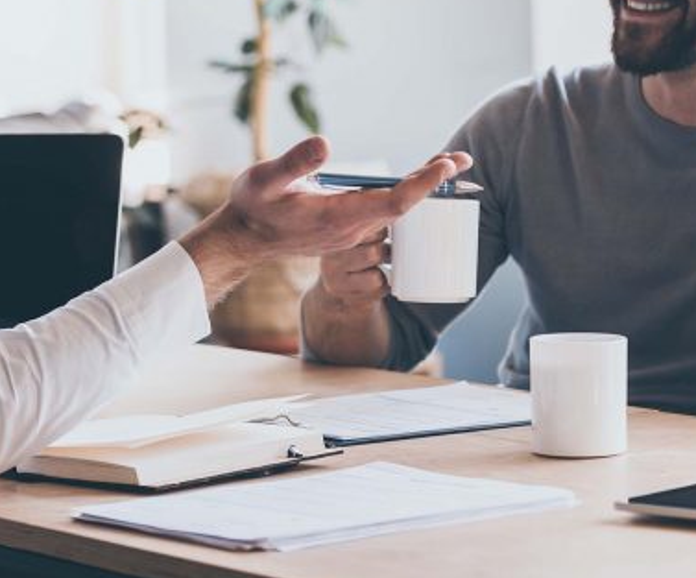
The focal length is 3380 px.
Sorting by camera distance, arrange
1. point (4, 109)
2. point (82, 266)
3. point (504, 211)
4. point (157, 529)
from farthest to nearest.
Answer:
point (4, 109) > point (504, 211) > point (82, 266) > point (157, 529)

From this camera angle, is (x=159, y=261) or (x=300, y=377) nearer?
(x=159, y=261)

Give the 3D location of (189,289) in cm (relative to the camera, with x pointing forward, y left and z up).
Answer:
(289, 14, 0)

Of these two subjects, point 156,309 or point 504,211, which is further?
point 504,211

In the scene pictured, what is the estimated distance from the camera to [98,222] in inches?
140

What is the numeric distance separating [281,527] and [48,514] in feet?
0.85

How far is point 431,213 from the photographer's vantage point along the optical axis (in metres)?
3.25

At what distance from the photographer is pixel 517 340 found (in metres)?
4.26

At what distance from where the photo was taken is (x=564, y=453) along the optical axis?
9.72 ft

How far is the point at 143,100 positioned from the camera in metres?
9.59

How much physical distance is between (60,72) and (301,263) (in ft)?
10.0

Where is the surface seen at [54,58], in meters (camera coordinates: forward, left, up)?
(9.91, 0.86, 0.68)

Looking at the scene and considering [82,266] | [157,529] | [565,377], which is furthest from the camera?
[82,266]

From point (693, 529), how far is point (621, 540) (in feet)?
0.26

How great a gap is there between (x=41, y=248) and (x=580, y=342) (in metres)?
0.83

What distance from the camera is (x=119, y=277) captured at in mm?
2894

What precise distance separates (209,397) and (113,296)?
2.37ft

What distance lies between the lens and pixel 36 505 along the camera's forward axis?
2.71 m

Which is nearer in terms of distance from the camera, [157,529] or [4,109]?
[157,529]

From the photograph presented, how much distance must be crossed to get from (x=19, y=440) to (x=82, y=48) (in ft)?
23.8

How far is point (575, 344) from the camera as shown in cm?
298

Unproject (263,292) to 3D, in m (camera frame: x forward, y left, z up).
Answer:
(6.89, 0.17, -0.01)

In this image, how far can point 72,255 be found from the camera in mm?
3585
